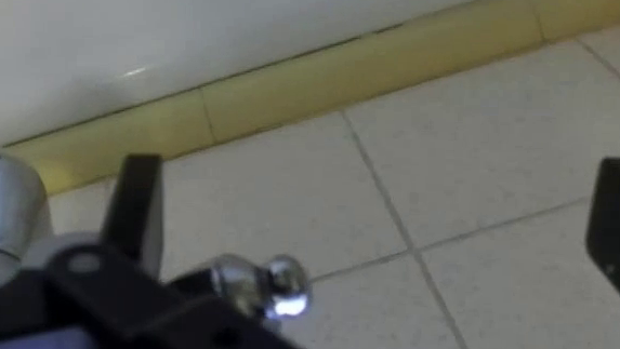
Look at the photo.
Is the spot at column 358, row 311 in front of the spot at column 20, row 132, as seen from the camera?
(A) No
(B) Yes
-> B
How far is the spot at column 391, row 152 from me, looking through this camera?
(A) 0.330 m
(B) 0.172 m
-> A
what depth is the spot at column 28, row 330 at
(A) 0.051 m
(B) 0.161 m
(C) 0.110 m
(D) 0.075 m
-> C
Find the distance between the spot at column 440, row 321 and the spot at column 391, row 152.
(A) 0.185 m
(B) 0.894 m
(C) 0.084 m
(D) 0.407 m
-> C
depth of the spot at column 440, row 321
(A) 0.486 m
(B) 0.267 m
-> B
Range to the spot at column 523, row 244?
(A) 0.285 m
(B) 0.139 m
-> A
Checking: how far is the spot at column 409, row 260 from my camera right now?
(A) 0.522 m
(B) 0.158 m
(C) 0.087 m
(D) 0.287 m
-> D
